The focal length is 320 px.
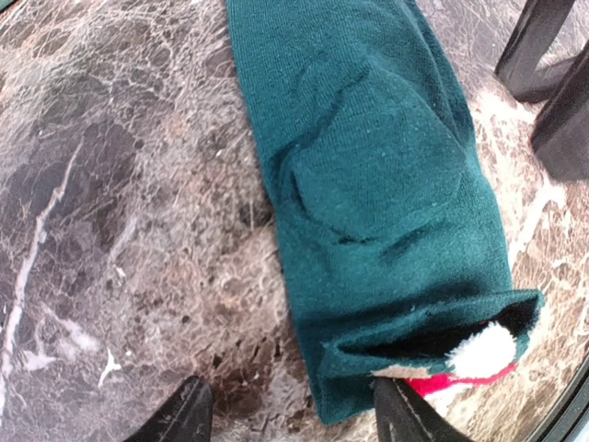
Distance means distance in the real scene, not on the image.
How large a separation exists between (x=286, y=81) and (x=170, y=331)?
3.51 inches

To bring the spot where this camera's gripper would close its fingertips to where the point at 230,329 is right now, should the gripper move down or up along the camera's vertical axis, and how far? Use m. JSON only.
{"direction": "up", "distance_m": 0.018}

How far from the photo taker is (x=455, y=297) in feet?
0.31

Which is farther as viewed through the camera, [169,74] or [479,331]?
[169,74]

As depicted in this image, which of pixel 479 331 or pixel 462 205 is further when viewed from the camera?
pixel 462 205

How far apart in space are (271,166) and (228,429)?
0.304 feet

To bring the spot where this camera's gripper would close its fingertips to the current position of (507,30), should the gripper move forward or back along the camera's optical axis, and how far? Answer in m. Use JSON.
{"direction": "forward", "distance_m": 0.018}

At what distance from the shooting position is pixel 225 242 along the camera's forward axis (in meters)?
0.10

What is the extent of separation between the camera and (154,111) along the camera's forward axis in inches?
3.77

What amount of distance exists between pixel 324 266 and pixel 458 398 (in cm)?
8.4

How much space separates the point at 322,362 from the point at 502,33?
16.2cm

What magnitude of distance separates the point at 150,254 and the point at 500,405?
159 mm

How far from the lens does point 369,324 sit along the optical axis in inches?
3.65

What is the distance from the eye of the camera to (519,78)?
7.0cm

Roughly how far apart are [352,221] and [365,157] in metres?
0.02

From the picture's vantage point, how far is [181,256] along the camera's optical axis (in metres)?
0.10

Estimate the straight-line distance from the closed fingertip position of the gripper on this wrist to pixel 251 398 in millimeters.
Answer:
17

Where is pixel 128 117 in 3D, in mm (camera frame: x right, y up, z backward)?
(-54, 36, -95)

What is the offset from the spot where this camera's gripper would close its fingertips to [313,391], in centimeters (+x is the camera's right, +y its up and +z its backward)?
(0.7, -0.5, -0.5)

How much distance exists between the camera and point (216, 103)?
0.10 meters

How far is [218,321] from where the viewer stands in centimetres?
9.6

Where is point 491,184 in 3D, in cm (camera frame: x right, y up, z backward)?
(8.0, 1.5, -10.5)

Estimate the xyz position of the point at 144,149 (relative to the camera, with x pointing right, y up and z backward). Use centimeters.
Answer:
(-4.7, 2.4, -9.5)

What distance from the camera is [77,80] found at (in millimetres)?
93
